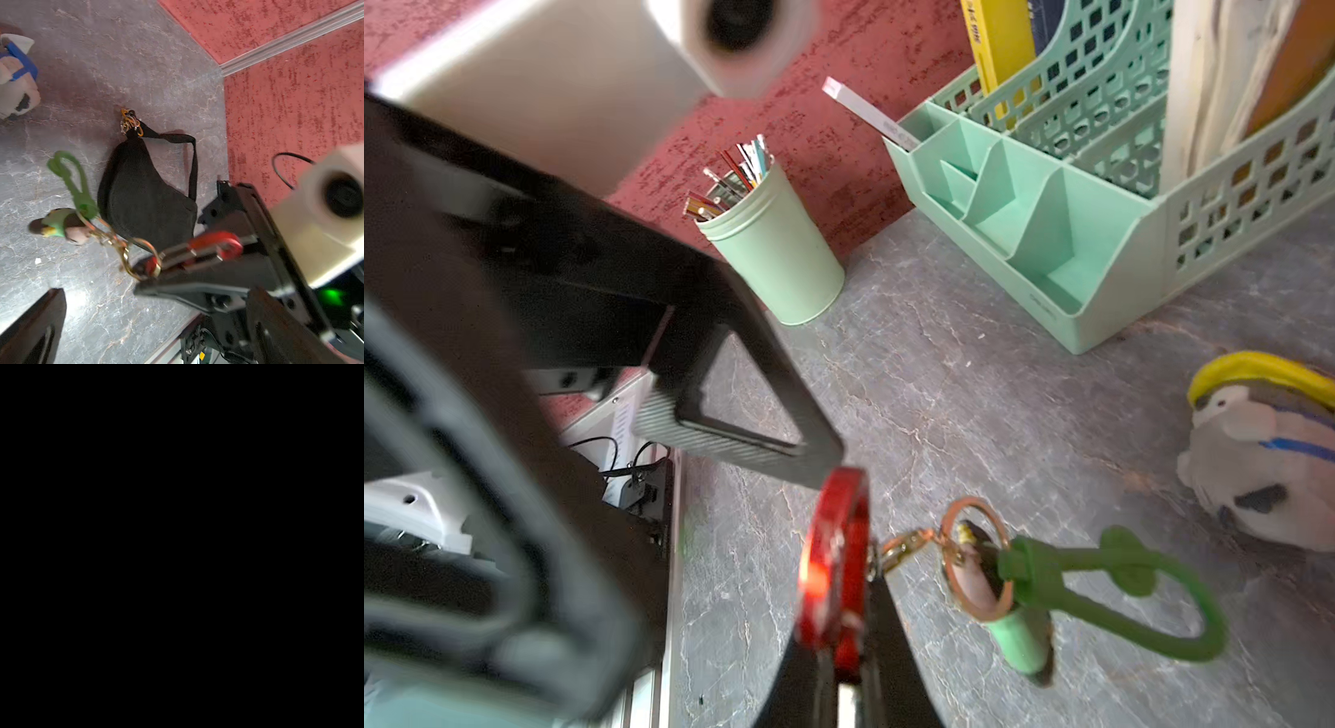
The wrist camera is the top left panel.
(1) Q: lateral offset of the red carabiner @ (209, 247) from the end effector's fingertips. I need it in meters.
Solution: 0.034 m to the right.
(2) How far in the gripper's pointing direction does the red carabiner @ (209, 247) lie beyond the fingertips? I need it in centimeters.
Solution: Roughly 3.3 cm ahead of the tips.
